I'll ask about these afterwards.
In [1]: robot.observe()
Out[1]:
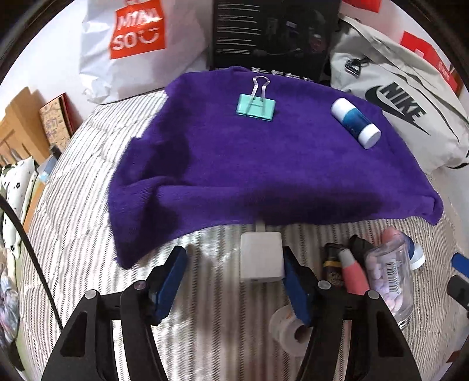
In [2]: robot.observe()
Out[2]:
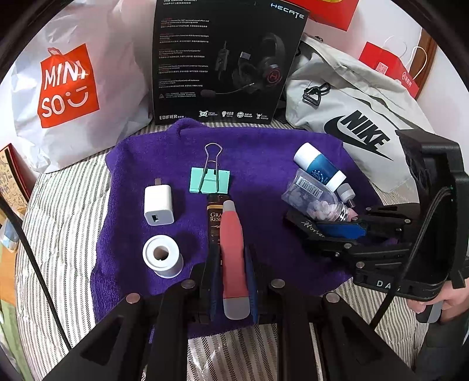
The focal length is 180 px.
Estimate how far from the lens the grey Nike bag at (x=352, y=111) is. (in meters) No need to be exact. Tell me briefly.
Depth: 0.24 m.

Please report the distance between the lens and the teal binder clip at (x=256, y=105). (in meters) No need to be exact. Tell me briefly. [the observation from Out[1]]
Close to 0.19 m.

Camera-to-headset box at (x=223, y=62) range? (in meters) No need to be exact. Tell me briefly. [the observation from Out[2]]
The headset box at (x=223, y=62) sits about 0.21 m away.

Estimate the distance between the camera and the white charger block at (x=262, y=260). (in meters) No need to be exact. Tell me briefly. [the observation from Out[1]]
It's about 0.10 m away.

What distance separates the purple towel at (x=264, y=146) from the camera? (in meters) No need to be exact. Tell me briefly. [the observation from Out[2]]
It's 0.25 m away.

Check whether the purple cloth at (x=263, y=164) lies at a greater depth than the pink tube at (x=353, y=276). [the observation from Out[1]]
yes

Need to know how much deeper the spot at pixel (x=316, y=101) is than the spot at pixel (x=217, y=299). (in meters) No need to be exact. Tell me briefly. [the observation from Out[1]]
0.11 m more distance.

